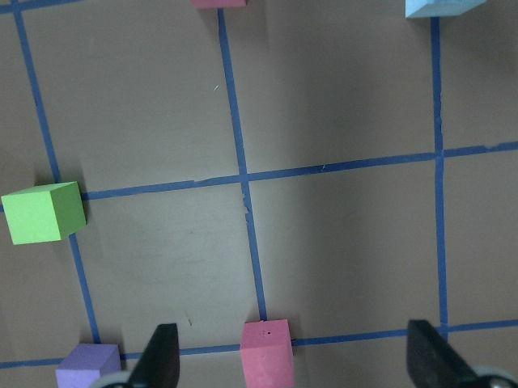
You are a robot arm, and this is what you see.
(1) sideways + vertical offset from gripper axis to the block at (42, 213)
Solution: 26.7 cm left and 0.5 cm up.
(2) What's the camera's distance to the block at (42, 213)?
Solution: About 43.3 cm.
